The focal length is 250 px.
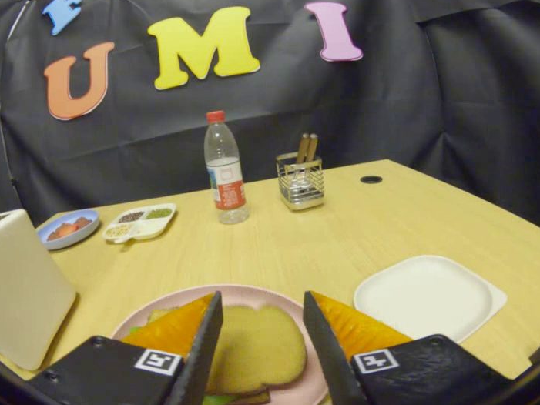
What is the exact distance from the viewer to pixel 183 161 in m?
0.775

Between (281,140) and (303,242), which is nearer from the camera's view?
(303,242)

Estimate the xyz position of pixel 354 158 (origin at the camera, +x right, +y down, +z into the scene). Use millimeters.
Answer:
(316, -182, 876)

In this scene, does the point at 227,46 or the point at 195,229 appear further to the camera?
the point at 227,46

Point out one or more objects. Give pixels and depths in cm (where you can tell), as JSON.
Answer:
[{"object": "small blue dish", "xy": [68, 228], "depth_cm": 45.4}, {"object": "white square tray", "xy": [427, 296], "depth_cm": 20.4}, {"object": "white divided dish", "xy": [139, 222], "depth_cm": 49.4}, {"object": "wooden table", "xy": [312, 234], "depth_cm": 39.4}, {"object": "water bottle", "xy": [225, 169]}, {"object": "white toaster", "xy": [3, 288]}]

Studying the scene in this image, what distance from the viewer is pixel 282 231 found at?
423mm

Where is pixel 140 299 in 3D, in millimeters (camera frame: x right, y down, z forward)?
(-172, 154, 275)

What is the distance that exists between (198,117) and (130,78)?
304 mm

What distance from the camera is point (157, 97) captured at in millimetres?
684

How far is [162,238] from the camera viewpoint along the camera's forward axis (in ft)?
1.508

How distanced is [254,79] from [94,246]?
0.727 metres

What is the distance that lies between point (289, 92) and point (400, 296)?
76.1 cm

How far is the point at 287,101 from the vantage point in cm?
76.3

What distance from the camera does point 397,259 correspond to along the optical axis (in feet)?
0.935

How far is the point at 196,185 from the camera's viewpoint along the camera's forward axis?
81.3 centimetres

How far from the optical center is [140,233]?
0.443 metres

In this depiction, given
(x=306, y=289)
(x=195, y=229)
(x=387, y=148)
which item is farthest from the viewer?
(x=387, y=148)

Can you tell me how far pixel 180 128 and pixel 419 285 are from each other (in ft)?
2.572
